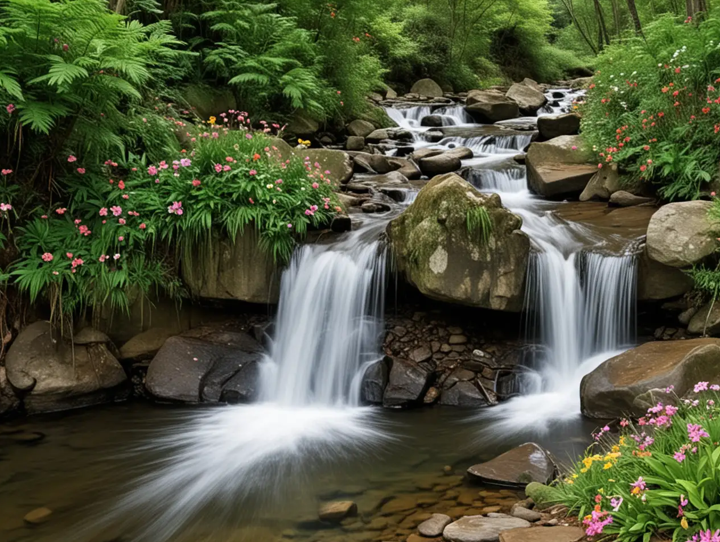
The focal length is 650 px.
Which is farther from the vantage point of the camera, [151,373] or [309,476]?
[151,373]

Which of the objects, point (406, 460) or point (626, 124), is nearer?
point (406, 460)

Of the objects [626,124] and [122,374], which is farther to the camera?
[626,124]

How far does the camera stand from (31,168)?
6498 mm

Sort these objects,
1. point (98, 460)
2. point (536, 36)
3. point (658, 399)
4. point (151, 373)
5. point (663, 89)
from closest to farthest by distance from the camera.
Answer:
point (658, 399)
point (98, 460)
point (151, 373)
point (663, 89)
point (536, 36)

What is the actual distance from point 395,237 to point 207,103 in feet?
15.4

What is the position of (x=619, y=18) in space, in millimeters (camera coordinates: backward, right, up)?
(-28902, 12028, 11719)

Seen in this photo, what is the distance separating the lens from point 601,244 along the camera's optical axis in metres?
6.49

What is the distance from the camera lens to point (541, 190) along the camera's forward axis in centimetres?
899

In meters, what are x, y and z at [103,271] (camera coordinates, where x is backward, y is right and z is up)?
(-6.25, -2.34, 0.01)

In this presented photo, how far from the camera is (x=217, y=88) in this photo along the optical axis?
33.4 ft

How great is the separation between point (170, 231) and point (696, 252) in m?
4.92

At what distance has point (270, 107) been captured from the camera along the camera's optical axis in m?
10.8

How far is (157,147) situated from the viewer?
7179 mm

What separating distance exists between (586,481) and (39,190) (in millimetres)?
5644

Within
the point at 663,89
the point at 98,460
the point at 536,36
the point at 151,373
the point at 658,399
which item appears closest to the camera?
the point at 658,399

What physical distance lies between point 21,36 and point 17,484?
3.63m

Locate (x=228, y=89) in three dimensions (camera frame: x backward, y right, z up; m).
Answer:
(-10.18, -2.00, 2.80)

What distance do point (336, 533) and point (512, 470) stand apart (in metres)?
1.27

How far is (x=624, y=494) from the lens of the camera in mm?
2802

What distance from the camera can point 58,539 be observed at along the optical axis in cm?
430

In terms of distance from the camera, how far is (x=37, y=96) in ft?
19.5

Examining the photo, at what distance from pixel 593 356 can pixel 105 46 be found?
5.22 m
